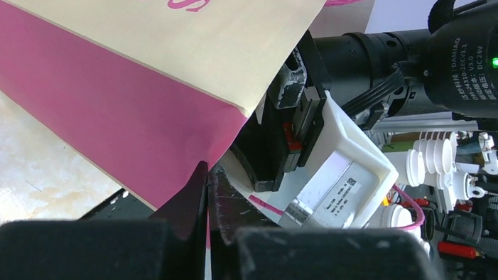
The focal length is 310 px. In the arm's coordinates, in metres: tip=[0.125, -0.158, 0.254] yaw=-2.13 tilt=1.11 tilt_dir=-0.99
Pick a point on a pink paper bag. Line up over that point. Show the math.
Pink paper bag: at (116, 99)
Going straight down, the gripper lands at: (65, 159)
Offset right in the image ≈ -0.033 m, ignoring height (the point only appears right of the landing spot because of the viewpoint)
Offset up in the image ≈ 0.035 m
Image right, in the arm's axes = (cos(yaw), sin(yaw)) = (cos(-2.13), sin(-2.13)) = (-0.531, -0.848)
Image up, in the arm's axes = (-sin(yaw), cos(yaw)) = (0.848, -0.531)
Move = offset right · image right + offset up · image up = -0.033 · (-0.531, -0.848) + 0.035 · (0.848, -0.531) = (0.047, 0.009) m
New position = tip + move = (0.125, -0.158) + (0.047, 0.009) = (0.172, -0.149) m
Length of the move = √(0.047² + 0.009²) = 0.048 m
Lined up to begin with (within 0.02 m)? 0.048 ≥ 0.02, so no
